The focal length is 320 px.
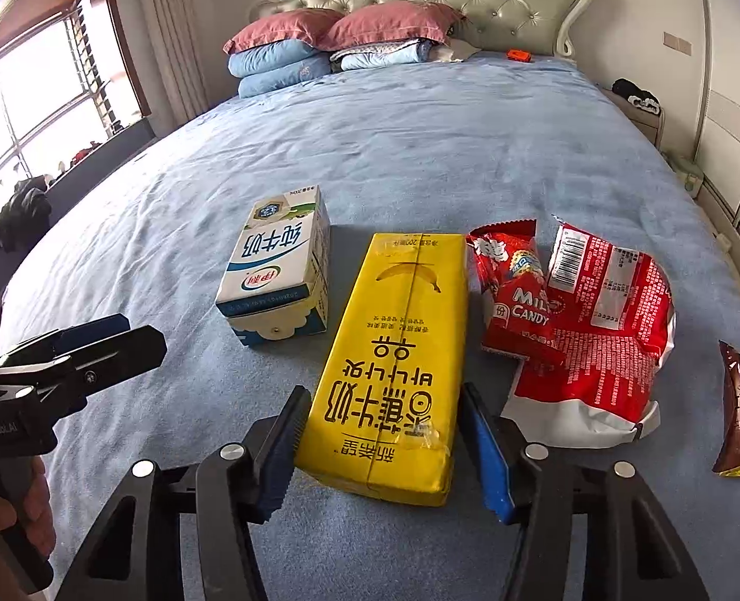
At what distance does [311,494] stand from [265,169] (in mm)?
393

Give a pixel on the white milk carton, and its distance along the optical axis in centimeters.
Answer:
(279, 274), 15.2 centimeters

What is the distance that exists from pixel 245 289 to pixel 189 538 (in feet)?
0.421

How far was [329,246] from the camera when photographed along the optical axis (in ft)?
0.729

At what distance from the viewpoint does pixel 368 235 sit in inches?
9.00

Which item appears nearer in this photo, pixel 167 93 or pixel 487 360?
pixel 487 360

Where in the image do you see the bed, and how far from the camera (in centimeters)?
(435, 145), 33.5 centimeters

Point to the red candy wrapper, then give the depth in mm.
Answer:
(590, 336), 131 mm

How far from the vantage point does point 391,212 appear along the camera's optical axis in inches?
9.65

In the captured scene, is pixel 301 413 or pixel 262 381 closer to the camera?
pixel 301 413

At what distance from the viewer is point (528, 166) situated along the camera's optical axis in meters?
0.274

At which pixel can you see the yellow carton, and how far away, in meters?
(391,357), 0.111 meters

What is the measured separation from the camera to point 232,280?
158 mm

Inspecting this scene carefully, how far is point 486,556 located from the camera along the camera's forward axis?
0.082 metres

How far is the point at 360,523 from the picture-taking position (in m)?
0.101

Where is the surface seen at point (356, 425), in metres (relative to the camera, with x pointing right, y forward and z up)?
(-0.004, 0.095, -0.040)

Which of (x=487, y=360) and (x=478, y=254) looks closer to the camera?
(x=487, y=360)

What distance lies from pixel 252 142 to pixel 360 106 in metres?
0.218

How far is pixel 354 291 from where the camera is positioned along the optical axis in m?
0.137

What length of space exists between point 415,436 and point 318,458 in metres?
0.031

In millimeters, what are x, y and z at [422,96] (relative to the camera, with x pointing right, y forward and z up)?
(101, 531, 405)
